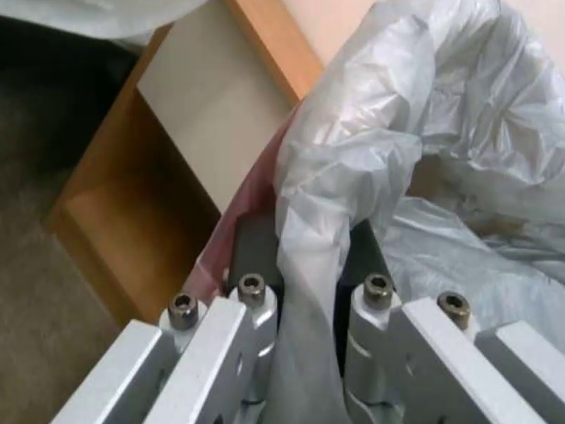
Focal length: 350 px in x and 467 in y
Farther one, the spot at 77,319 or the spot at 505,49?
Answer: Farther: the spot at 77,319
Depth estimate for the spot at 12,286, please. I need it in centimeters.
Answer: Maybe 48.3cm.
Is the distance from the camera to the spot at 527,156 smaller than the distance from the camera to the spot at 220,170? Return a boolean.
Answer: true
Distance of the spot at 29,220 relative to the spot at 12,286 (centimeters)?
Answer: 9.6cm or so.
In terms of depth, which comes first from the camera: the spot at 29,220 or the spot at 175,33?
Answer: Closer: the spot at 175,33
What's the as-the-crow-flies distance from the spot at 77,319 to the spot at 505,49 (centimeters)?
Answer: I'd say 60.8cm.
